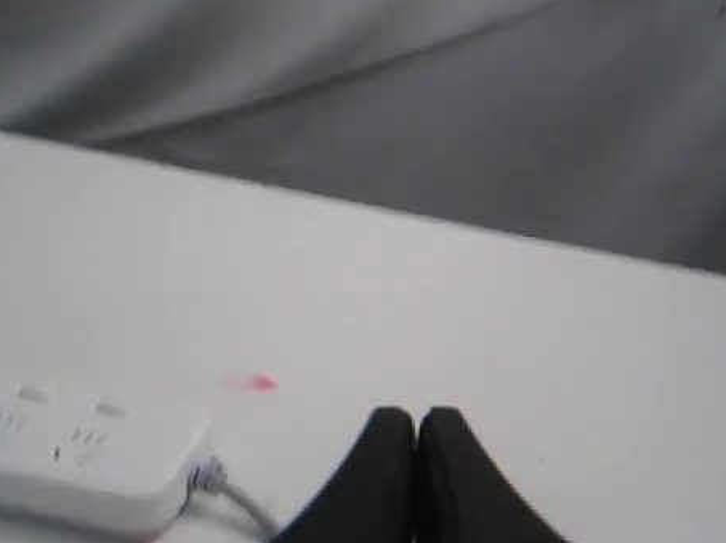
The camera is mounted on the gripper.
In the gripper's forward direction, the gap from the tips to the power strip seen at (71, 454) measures 22 cm.
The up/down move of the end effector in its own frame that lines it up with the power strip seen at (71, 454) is 13 cm down.
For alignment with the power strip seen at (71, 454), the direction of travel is left.
